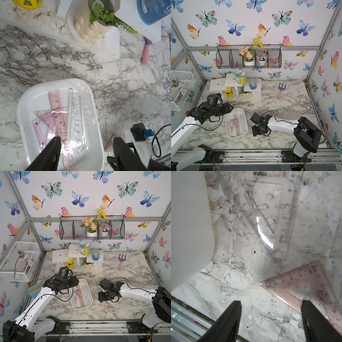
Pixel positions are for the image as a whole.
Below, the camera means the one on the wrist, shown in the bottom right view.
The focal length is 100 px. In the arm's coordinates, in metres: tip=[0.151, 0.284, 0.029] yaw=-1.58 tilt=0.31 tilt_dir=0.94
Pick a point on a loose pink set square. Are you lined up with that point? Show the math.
Loose pink set square: at (309, 278)
Spot straight below the gripper: (274, 290)
Error right in the image ≈ 0.035 m
Error up in the image ≈ 0.019 m
Image right, in the arm's axes = (cos(yaw), sin(yaw)) = (cos(-1.58), sin(-1.58)) = (-0.009, -1.000)
Image up, in the arm's axes = (-sin(yaw), cos(yaw)) = (1.000, -0.009)
Move = error right * image right + error up * image up = 0.035 * (-0.009, -1.000) + 0.019 * (1.000, -0.009) = (0.019, -0.035) m
New position = tip + move = (0.151, 0.284) + (0.019, -0.035) = (0.170, 0.249) m
Distance to move = sqrt(0.019^2 + (-0.035)^2) = 0.040 m
Lined up (within 0.02 m)? 0.040 >= 0.02, so no
